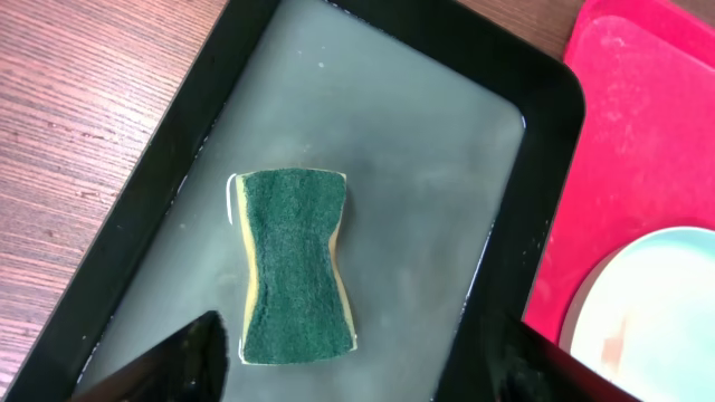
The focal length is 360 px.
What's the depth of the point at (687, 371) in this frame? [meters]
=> 0.236 m
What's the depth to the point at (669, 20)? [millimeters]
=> 258 mm
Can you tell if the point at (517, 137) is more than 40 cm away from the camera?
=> No
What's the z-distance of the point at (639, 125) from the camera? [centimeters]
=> 25.5 cm
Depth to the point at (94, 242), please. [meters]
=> 0.140 m
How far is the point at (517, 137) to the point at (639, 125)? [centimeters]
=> 10.2 cm
